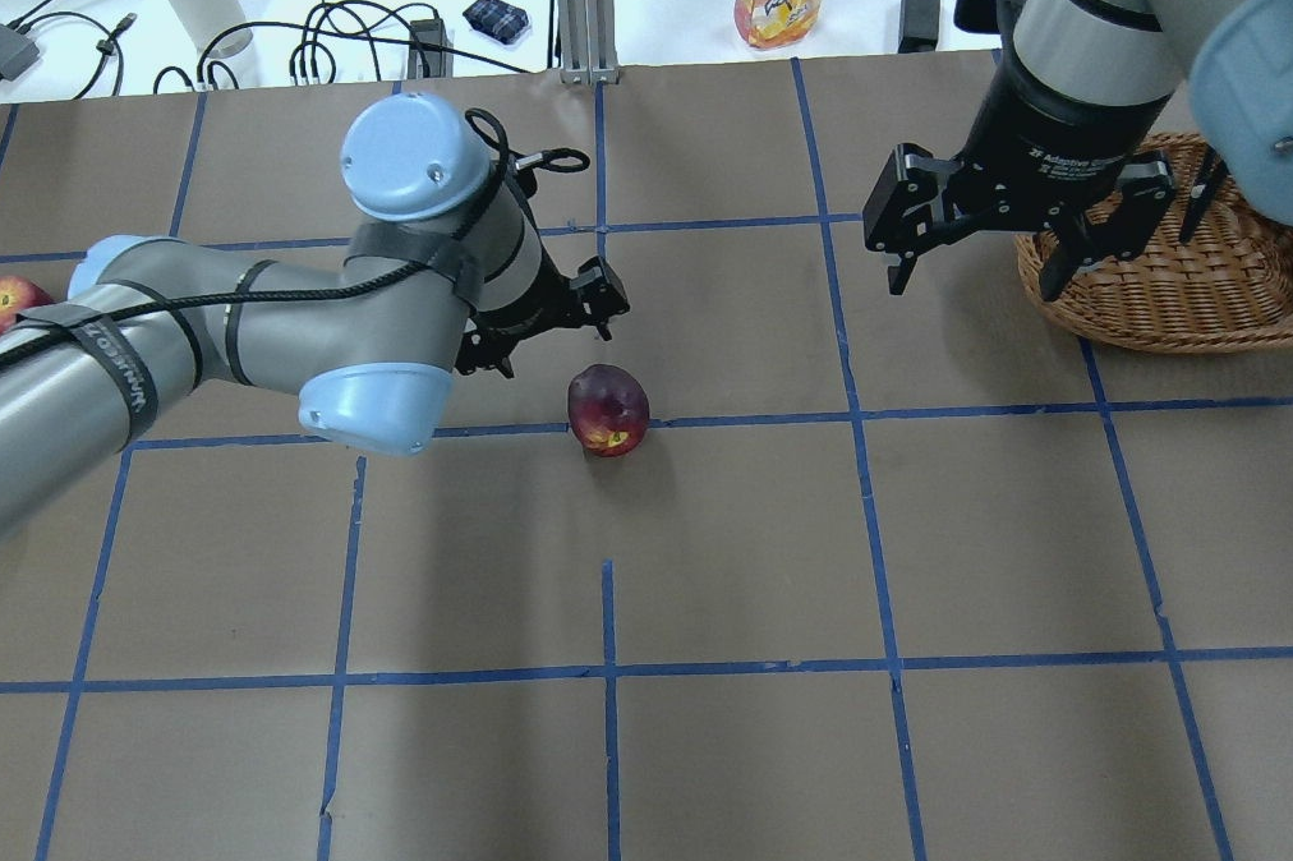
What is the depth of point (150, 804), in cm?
76.3
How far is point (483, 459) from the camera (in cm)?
87.3
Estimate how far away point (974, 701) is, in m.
0.758
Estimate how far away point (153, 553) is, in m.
0.858
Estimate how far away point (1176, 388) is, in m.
0.865
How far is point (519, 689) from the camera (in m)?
0.780
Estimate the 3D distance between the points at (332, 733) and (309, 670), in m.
0.062
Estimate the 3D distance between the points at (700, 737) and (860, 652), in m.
0.160
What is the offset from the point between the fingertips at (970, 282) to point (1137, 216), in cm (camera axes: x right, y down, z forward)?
5.3, -2.1, -8.2
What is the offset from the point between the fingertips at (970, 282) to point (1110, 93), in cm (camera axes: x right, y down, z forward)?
-1.6, -5.0, -17.5
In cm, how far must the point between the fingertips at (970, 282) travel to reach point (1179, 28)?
27.5
